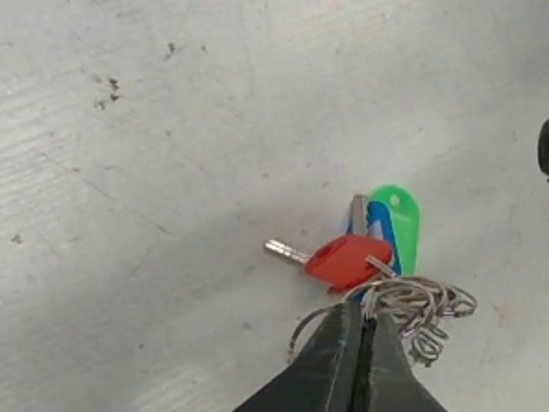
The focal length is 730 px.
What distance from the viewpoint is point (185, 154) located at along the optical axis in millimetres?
261

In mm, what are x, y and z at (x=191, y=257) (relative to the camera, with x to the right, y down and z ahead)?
(-28, 18, 260)

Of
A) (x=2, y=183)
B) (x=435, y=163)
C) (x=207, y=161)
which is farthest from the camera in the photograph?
(x=435, y=163)

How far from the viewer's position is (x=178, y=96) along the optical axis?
26.2cm

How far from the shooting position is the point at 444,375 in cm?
28.8

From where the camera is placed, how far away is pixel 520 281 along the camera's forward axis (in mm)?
302

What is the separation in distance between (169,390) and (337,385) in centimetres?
16.6

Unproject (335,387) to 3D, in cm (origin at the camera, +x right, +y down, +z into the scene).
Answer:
(0.8, 2.5, 9.9)

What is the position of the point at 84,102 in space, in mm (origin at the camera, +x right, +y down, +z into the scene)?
(-61, -34, 252)

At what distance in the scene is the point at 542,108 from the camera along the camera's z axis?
31.2 cm

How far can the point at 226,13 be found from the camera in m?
0.269

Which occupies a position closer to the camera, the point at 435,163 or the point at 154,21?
the point at 154,21

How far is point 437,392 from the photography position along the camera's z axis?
286 mm

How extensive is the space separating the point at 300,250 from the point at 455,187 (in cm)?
7.3

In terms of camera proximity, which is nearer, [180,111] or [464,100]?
[180,111]

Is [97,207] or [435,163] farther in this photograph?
[435,163]

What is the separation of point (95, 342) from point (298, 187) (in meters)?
0.089

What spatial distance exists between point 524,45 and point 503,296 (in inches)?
4.36

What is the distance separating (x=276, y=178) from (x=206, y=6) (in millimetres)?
65

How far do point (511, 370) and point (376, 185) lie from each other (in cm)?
10.1

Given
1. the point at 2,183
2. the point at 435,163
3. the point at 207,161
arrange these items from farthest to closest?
1. the point at 435,163
2. the point at 207,161
3. the point at 2,183

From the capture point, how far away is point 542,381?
0.994ft

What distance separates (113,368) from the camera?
249 mm
